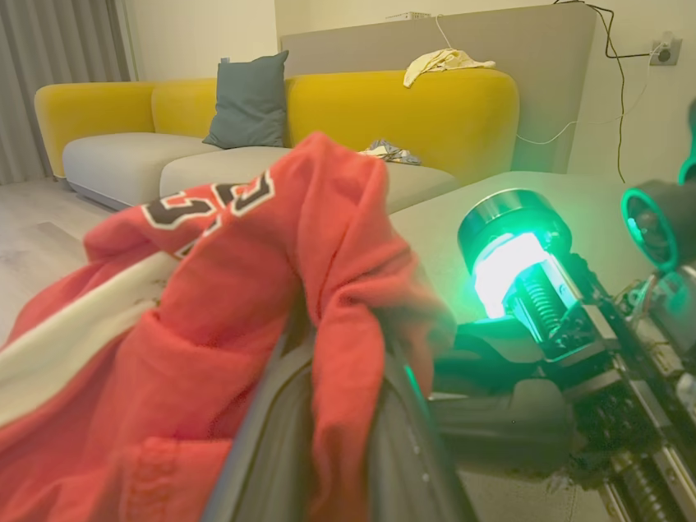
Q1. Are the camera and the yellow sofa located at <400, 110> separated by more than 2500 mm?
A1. no

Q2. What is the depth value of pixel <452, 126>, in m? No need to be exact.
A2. 1.42 m

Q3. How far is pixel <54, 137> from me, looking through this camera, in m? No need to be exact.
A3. 2.48 m

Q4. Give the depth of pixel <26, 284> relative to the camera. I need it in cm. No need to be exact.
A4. 139 cm

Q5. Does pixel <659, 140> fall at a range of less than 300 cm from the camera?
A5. yes

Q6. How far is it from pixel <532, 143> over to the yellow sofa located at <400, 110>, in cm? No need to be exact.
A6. 54 cm

